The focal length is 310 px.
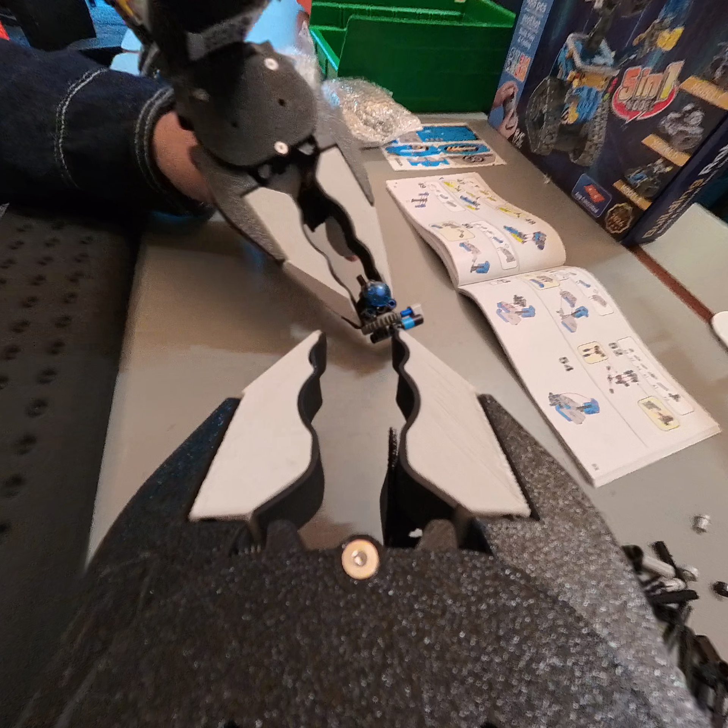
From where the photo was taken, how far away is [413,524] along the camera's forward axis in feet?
0.577

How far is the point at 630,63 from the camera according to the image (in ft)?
0.969

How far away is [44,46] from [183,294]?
3.413 ft

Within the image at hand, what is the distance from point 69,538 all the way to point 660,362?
0.421 m

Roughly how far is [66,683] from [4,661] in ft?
0.487

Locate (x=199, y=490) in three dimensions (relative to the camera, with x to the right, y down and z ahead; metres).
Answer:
(-0.036, 0.028, 0.067)

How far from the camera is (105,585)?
52mm

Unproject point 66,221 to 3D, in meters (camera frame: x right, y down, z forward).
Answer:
(-0.248, -0.119, 0.255)

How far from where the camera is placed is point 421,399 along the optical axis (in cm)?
9.3

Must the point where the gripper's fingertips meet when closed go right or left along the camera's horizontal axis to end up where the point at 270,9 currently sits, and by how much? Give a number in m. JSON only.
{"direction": "left", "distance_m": 0.224}

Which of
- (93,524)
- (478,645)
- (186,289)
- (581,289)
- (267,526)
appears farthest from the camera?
(581,289)

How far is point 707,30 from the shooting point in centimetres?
24.1

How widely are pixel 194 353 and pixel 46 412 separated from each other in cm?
8.3

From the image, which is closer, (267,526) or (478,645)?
(478,645)

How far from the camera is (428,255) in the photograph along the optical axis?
308mm

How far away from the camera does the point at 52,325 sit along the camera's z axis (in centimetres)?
20.1

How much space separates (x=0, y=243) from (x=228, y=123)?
8.70 inches

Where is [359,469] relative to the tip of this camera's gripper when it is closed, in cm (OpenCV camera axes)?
(-0.2, 8.1, 3.9)

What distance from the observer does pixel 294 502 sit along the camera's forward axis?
69 millimetres

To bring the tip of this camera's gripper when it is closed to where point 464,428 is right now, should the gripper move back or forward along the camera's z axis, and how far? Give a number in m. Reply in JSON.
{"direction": "back", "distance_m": 0.070}

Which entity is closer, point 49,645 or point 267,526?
point 267,526

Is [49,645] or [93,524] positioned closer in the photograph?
[49,645]

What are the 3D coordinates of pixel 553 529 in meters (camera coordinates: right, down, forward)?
(0.037, 0.032, 0.059)

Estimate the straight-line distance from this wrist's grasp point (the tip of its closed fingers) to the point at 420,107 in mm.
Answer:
526

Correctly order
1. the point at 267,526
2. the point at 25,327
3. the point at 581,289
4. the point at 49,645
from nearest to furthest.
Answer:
the point at 267,526
the point at 49,645
the point at 25,327
the point at 581,289

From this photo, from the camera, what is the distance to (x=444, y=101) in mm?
489

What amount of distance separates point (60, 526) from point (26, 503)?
0.062ft
